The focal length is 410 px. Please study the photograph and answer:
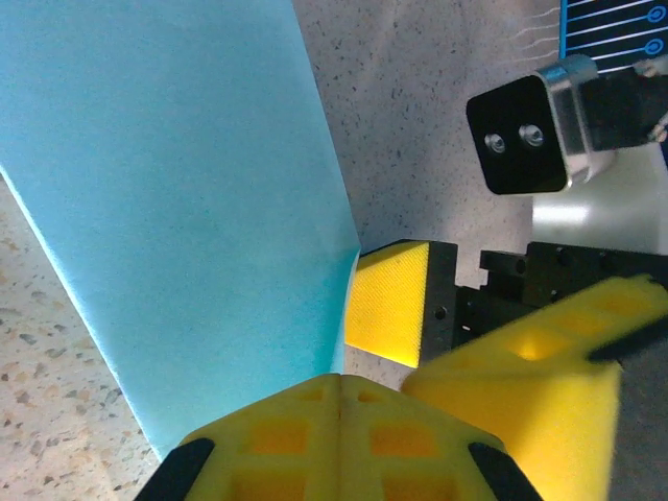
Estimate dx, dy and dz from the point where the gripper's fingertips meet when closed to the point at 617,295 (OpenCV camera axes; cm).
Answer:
(6.5, -2.4, 0.0)

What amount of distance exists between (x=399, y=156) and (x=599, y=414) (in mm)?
178

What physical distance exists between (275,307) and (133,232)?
2.36 inches

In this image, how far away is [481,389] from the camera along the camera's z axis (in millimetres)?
76

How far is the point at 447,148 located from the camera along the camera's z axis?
0.274 meters

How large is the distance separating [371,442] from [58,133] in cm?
10.3

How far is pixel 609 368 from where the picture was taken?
0.069 m

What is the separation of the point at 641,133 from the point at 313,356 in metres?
0.138

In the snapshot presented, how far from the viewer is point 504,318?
16.4 centimetres

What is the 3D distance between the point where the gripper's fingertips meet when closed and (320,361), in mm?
81

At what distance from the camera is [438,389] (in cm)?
7.9

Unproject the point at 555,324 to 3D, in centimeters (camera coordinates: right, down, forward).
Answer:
(4.9, 1.6, 8.8)

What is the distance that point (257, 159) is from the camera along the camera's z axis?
0.488 feet

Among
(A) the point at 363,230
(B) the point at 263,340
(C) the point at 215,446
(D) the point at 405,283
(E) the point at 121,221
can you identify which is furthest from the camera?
(A) the point at 363,230

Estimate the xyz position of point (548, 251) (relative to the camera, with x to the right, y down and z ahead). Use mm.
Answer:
(75, 0, 142)

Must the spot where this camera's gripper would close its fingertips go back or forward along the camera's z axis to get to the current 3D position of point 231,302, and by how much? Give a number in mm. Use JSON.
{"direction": "forward", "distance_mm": 49}

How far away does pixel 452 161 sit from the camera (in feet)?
0.923

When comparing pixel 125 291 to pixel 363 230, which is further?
pixel 363 230

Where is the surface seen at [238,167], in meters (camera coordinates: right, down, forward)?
(-0.033, -0.029, 0.142)

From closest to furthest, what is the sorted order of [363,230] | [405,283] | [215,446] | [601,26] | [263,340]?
1. [215,446]
2. [263,340]
3. [405,283]
4. [363,230]
5. [601,26]

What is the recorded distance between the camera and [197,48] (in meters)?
0.128

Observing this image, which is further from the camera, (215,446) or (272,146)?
(272,146)

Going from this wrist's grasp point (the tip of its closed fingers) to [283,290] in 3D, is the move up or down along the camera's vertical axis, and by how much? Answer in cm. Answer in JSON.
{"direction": "up", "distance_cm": 1.8}

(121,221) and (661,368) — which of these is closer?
(661,368)

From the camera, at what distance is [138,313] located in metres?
0.118

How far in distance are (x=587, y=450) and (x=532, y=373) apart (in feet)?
0.050

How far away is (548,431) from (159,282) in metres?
0.107
